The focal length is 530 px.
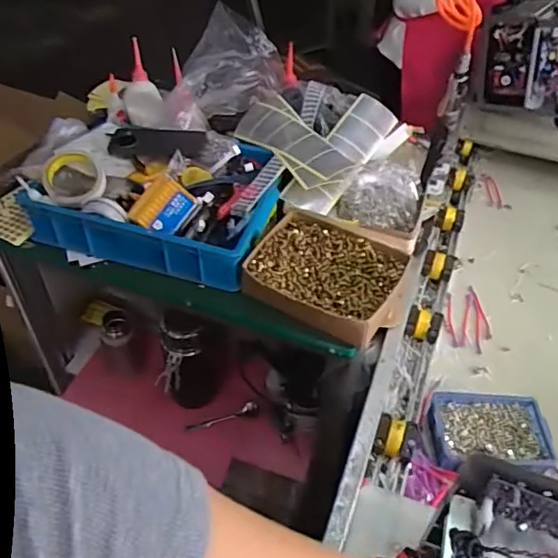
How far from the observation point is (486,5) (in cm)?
124.9

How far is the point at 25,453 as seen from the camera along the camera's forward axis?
189 millimetres

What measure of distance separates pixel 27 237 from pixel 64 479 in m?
0.808

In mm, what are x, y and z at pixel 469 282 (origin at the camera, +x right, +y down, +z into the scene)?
(349, 7, 973)

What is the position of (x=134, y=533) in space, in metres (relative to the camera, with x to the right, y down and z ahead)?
(-0.052, 0.092, 0.192)

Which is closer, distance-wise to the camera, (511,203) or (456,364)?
(456,364)

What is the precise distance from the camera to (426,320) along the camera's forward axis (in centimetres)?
83.3

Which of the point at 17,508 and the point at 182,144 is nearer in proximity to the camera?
the point at 17,508

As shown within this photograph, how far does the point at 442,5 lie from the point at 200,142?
1.761 feet

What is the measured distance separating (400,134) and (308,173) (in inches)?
8.75

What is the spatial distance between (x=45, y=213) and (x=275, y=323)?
404mm

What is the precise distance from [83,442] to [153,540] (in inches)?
1.78

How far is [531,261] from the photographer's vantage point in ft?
3.368

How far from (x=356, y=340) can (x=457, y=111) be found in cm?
64.8

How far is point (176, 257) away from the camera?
31.49 inches

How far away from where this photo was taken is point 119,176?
91.6 centimetres

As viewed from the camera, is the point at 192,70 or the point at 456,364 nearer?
the point at 456,364

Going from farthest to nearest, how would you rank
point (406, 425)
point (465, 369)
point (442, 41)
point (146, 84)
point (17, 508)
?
point (442, 41)
point (146, 84)
point (465, 369)
point (406, 425)
point (17, 508)

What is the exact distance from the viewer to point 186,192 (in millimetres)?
850

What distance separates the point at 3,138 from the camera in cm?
136.6

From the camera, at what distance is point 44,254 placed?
88.4cm

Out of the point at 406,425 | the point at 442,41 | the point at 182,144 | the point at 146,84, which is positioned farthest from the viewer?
the point at 442,41

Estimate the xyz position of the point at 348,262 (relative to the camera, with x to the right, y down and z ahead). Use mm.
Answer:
(108, -26, 832)
